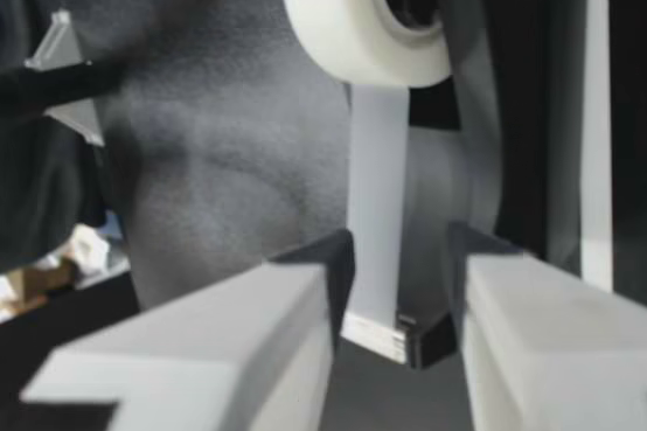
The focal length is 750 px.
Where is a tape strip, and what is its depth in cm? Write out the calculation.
Pixel: (376, 175)
Opposite edges: (374, 350), (376, 88)
Size in pixels = √((376 − 374)² + (350 − 88)²) = 262 px
Real size ≈ 6.5 cm
Depth = focal length × real size / size in pixels = 750 × 6.5 / 262 = 18.6 cm
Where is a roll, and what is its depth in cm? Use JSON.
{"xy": [368, 13], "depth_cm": 15.6}
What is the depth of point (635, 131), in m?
0.18
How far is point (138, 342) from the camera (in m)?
0.07
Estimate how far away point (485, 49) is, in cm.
16.0
